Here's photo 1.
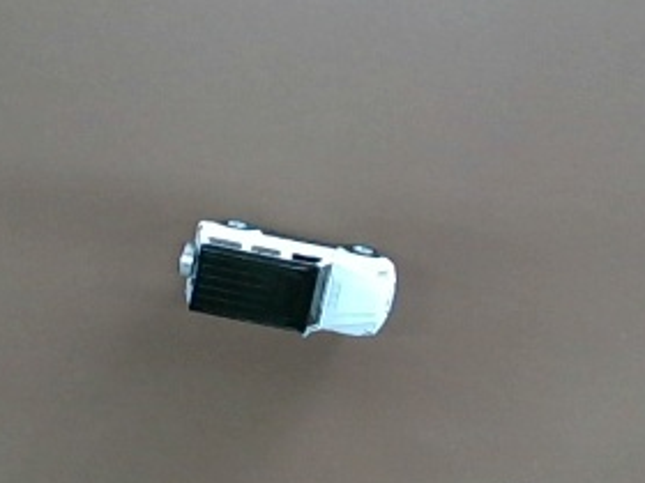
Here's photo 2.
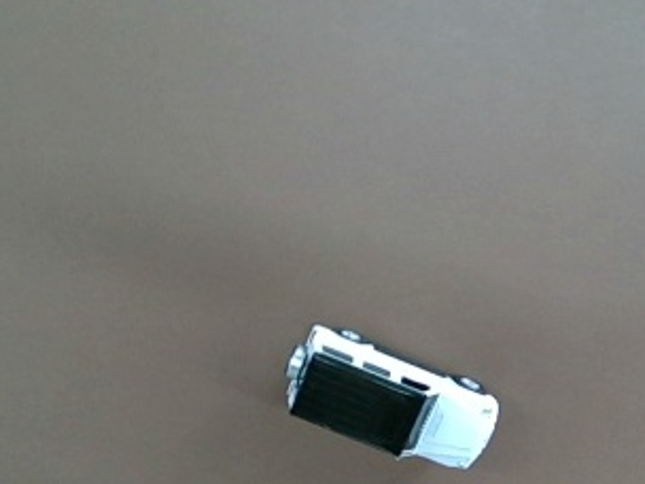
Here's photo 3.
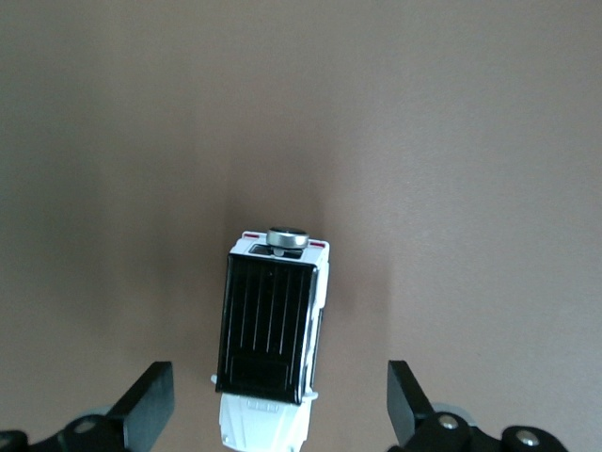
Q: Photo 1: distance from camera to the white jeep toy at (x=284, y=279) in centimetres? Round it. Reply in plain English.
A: The depth is 52 cm.
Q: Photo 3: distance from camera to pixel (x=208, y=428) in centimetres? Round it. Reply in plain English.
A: The camera is 24 cm from pixel (x=208, y=428).
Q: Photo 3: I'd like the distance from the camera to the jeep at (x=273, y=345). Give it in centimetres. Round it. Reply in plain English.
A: 17 cm, roughly.
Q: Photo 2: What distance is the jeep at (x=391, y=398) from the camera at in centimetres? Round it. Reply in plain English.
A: Estimated at 47 cm.
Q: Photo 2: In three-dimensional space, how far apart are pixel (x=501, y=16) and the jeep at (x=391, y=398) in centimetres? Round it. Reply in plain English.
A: Approximately 23 cm.
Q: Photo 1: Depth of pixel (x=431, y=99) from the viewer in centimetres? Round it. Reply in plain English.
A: Its depth is about 55 cm.
